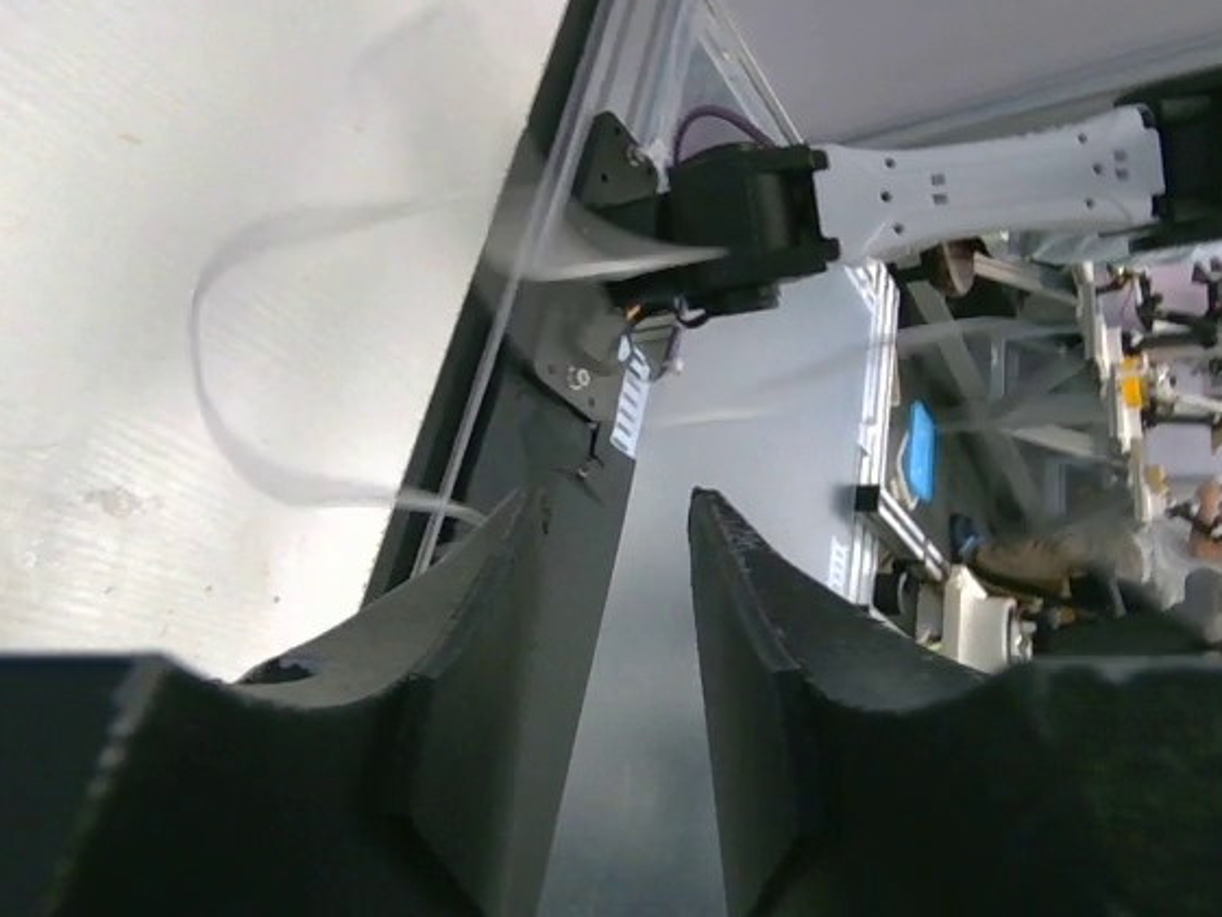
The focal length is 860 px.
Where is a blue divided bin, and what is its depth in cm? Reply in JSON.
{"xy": [920, 443], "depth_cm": 359.5}
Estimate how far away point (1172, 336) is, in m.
3.28
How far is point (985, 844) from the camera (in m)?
0.04
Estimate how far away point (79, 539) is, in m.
0.28
